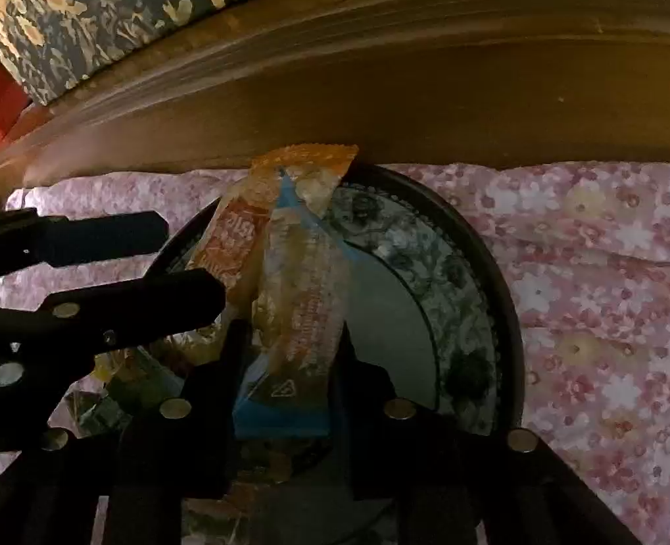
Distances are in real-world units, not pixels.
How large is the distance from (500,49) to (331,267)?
0.075 m

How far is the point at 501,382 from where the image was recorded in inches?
3.90

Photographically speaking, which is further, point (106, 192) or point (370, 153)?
point (106, 192)

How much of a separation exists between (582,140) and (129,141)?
223 mm

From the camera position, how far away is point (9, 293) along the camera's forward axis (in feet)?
0.992

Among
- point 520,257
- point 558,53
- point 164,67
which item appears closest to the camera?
point 558,53

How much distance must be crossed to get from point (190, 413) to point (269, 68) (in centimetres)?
11.2

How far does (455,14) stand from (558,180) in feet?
0.191

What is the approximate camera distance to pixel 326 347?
100 mm

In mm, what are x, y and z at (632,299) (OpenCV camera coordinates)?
(86, 10, 94)

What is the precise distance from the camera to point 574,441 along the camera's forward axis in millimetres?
93

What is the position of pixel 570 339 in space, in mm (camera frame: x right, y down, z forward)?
(69, 21, 104)

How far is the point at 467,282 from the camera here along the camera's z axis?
11.5cm

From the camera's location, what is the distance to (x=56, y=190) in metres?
0.299

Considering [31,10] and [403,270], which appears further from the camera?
[31,10]

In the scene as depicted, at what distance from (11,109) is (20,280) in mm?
330

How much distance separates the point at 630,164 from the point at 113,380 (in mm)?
186

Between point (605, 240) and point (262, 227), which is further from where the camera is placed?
point (262, 227)

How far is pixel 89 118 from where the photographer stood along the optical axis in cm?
20.0

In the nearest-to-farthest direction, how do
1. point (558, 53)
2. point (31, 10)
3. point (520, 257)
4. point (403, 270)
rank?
point (558, 53), point (520, 257), point (403, 270), point (31, 10)

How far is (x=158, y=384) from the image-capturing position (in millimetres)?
129

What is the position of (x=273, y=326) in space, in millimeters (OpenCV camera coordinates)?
(-15, 14, 100)

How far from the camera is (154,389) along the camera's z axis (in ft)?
0.418
